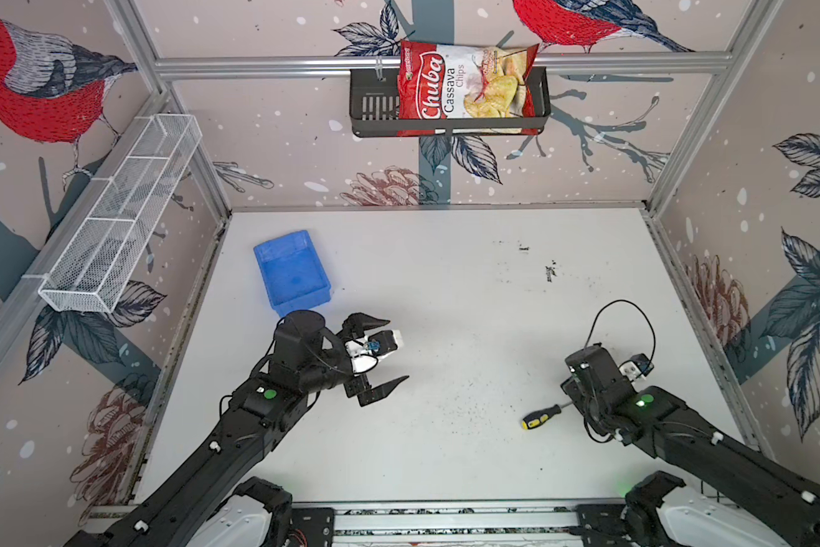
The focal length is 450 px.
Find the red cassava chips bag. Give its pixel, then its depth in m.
(435, 80), 0.889 m
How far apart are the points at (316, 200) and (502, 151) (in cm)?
52.2
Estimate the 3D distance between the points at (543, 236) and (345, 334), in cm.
66.5
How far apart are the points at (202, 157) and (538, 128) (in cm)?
80.5
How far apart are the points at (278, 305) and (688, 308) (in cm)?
93.3
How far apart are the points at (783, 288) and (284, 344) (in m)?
0.880
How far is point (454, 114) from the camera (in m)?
0.898
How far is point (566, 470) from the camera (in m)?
0.815
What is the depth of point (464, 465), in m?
0.835
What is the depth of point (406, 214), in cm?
127.4
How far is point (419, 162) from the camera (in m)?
1.174
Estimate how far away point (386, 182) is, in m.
1.217
